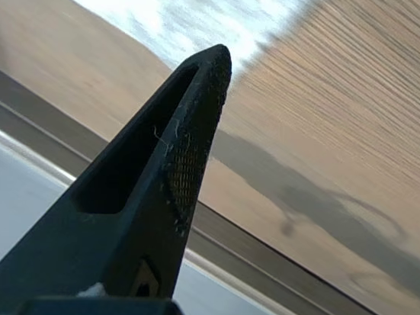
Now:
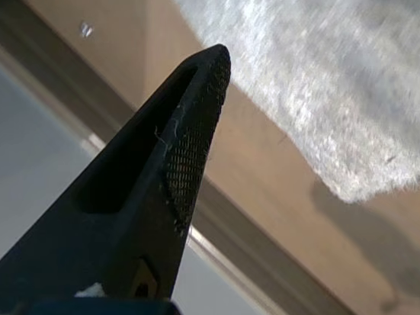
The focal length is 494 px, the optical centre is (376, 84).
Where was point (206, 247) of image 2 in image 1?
hidden
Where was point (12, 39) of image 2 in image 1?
out of view
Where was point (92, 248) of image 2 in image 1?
on the gripper
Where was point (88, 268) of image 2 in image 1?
on the gripper
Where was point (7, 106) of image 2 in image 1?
out of view
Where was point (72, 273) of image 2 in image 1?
on the gripper
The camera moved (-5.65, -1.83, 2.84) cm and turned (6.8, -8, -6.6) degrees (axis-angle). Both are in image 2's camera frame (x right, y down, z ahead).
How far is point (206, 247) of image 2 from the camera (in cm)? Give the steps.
In image 1: hidden, so can't triangulate
Depth ≈ 61.6 cm
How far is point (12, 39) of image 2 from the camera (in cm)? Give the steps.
In image 1: out of view, so can't triangulate
Depth ≈ 55.5 cm
